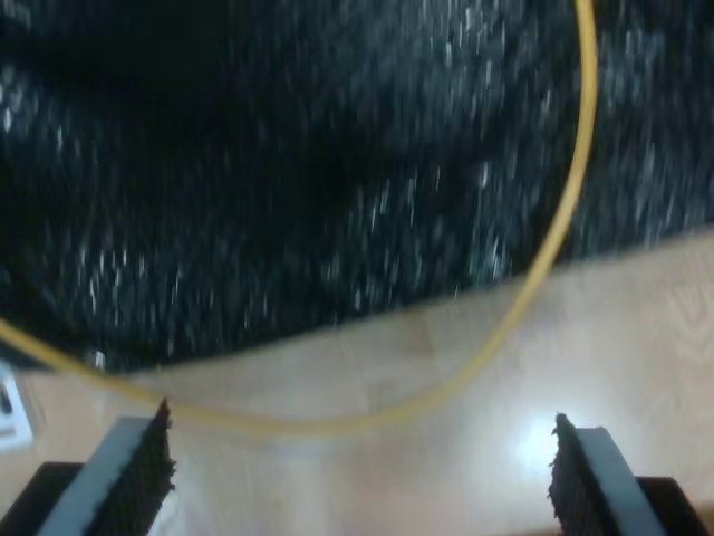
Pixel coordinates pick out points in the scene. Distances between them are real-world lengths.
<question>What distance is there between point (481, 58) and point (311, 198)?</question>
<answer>101 millimetres</answer>
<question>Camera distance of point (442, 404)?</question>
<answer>357 millimetres</answer>
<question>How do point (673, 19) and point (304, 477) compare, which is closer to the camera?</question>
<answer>point (673, 19)</answer>
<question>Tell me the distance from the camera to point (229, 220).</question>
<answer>333 millimetres</answer>
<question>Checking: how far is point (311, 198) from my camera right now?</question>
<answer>327 millimetres</answer>
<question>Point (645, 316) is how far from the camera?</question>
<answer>356 millimetres</answer>
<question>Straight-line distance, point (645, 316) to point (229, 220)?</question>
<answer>219 millimetres</answer>
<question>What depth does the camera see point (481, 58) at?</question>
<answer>306 millimetres</answer>
